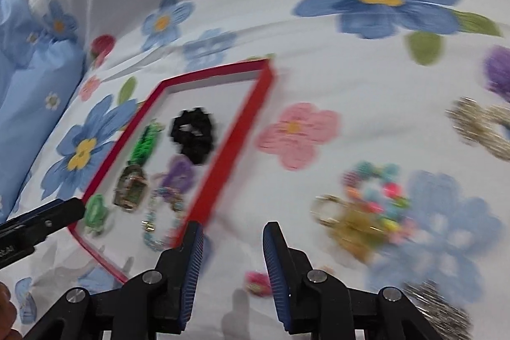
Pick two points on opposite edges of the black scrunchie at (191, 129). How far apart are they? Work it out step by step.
Physical size ~ 4.2 cm
Opposite edges: (181, 144), (213, 125)
Size in pixels = sqrt((213 - 181)**2 + (144 - 125)**2) = 37 px
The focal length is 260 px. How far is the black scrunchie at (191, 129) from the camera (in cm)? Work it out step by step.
Depth = focal length * physical size / size in pixels = 260 * 4.2 / 37 = 29.5 cm
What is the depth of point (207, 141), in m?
0.274
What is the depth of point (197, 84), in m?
0.380
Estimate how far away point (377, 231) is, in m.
0.146
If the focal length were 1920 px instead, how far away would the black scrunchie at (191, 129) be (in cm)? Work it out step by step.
Depth = focal length * physical size / size in pixels = 1920 * 4.2 / 37 = 217.9 cm
